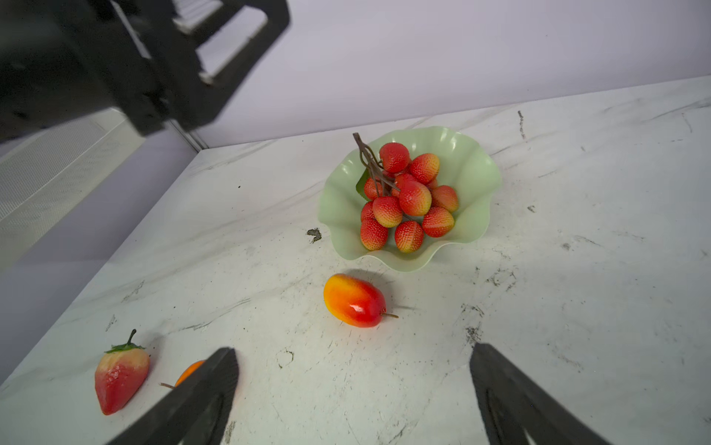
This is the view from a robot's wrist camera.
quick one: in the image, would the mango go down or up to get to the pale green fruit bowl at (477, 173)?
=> up
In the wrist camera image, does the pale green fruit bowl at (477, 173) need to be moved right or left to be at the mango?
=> left
